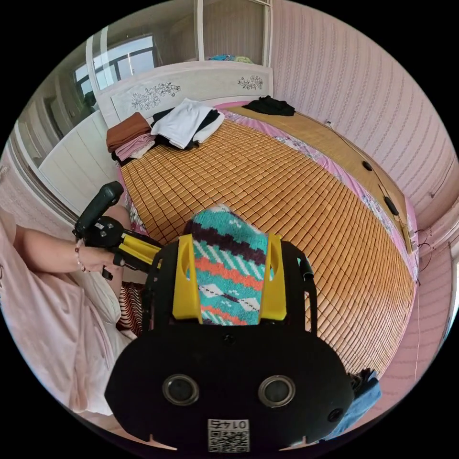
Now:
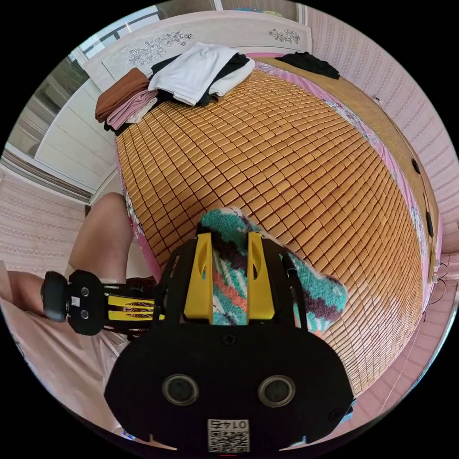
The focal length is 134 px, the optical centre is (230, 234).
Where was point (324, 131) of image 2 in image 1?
[272, 159]
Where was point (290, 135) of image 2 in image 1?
[247, 165]
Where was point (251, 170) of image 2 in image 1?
[220, 187]
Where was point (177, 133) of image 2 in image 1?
[171, 167]
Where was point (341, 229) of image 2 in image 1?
[288, 215]
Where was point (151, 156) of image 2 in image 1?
[152, 181]
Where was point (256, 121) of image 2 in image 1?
[224, 159]
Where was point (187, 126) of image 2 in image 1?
[178, 163]
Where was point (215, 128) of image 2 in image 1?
[197, 165]
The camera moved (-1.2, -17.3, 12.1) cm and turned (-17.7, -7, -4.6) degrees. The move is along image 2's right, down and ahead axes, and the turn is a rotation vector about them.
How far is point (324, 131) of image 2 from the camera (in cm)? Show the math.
Match in image 1: (272, 159)
Lens distortion: too large to triangulate
Depth ≈ 32.9 cm
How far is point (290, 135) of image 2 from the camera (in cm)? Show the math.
Match in image 1: (247, 165)
Lens distortion: too large to triangulate
Depth ≈ 33.1 cm
